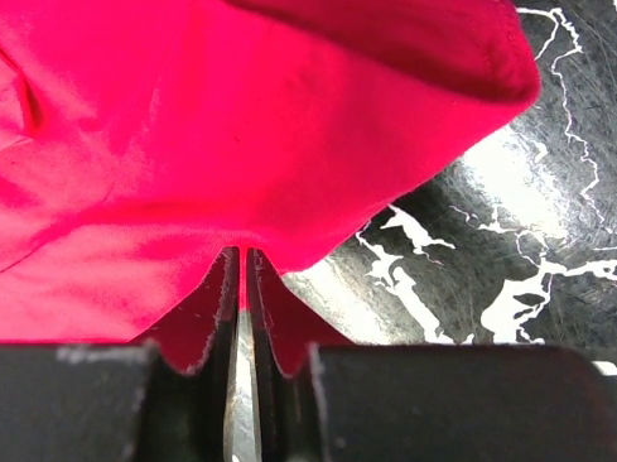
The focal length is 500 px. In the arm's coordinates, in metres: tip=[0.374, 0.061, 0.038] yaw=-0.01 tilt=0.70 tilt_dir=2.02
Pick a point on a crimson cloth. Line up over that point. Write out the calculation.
Crimson cloth: at (104, 87)
Going straight down, the gripper lands at: (241, 261)
Offset right in the image ≈ -0.056 m
Offset up in the image ≈ 0.050 m
Image right, in the arm's axes = (cos(yaw), sin(yaw)) = (cos(-0.01), sin(-0.01)) = (1.000, -0.010)
Image up, in the arm's axes = (-sin(yaw), cos(yaw)) = (0.010, 1.000)
Move = offset right × image right + offset up × image up = -0.056 × (1.000, -0.010) + 0.050 × (0.010, 1.000) = (-0.056, 0.051) m
Target = tip + move = (0.374, 0.061) + (-0.056, 0.051) = (0.318, 0.112) m
Length of the move = √((-0.056)² + 0.051²) = 0.076 m
Lined up before moving (within 0.02 m)? 0.076 ≥ 0.02, so no
